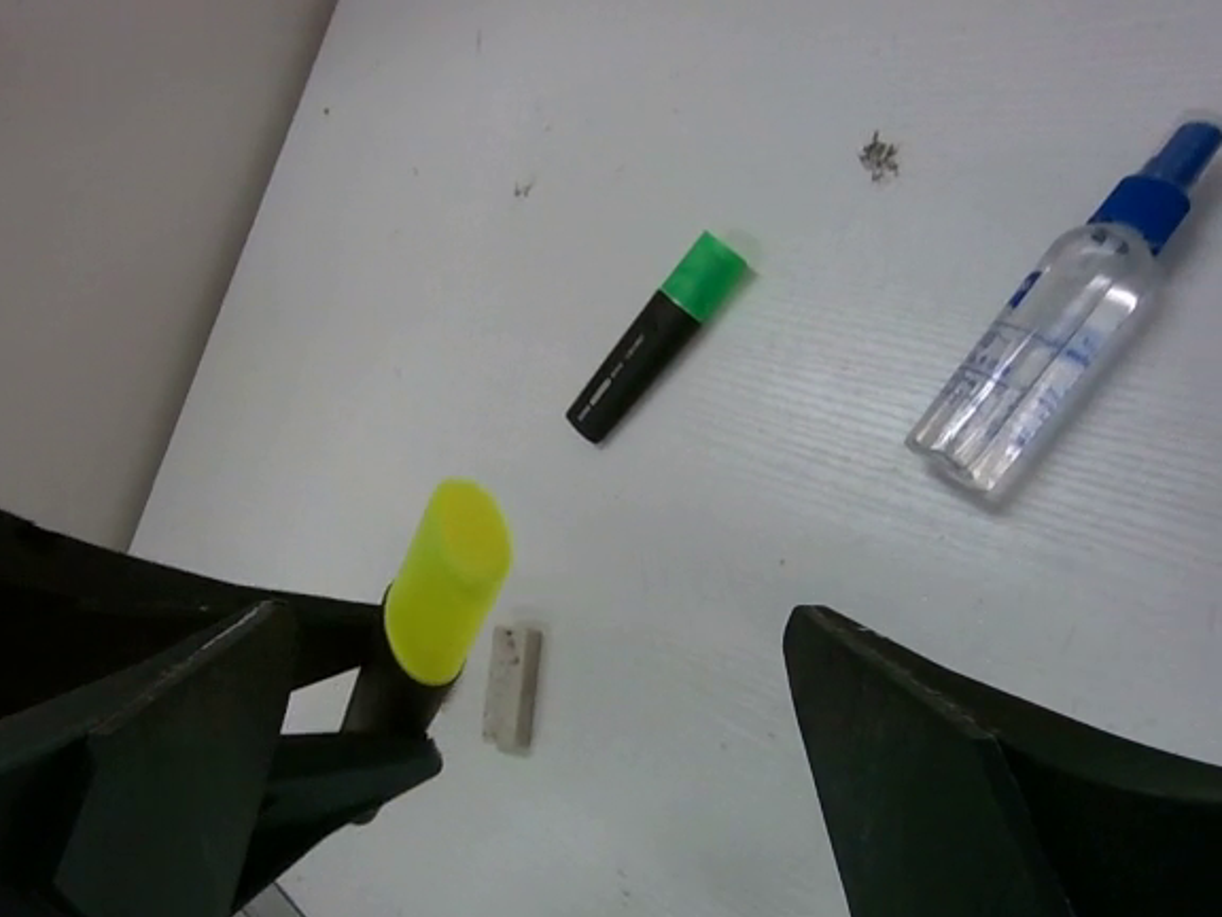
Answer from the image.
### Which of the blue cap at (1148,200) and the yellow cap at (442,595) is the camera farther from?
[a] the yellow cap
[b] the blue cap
b

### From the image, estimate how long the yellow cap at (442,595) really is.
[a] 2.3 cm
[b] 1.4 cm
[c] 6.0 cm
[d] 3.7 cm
d

